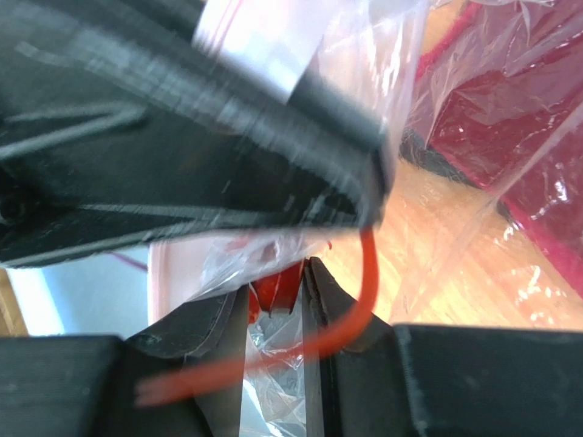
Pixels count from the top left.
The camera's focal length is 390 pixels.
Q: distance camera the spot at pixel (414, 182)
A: 35.3 centimetres
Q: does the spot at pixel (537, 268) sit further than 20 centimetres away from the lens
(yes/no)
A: Yes
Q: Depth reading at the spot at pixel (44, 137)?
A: 5.9 centimetres
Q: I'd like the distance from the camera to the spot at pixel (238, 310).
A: 11.0 centimetres
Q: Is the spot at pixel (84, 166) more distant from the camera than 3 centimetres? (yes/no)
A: Yes
